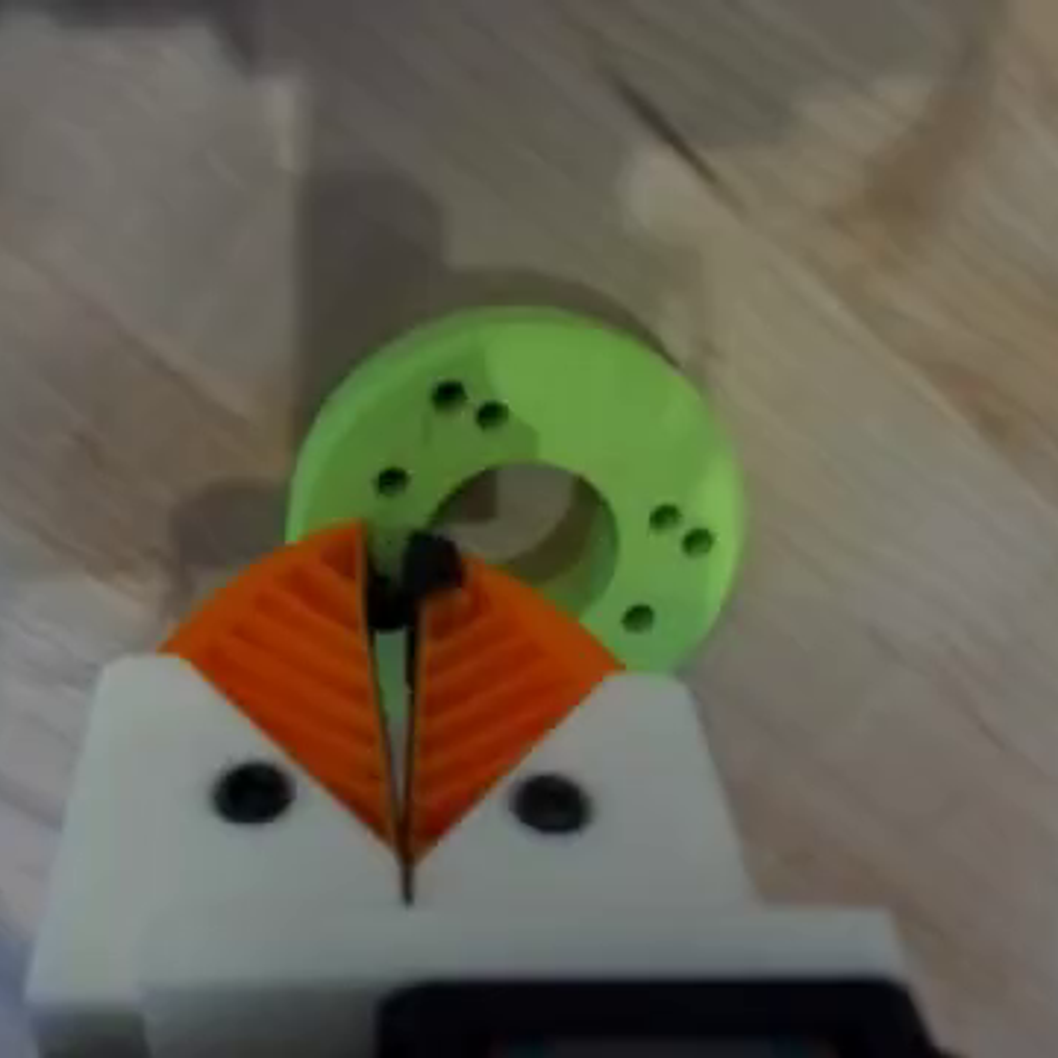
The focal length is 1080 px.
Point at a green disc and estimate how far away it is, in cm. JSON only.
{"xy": [501, 386], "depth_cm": 19.8}
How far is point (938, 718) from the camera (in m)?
0.250
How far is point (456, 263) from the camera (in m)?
0.200
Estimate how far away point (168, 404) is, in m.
0.207
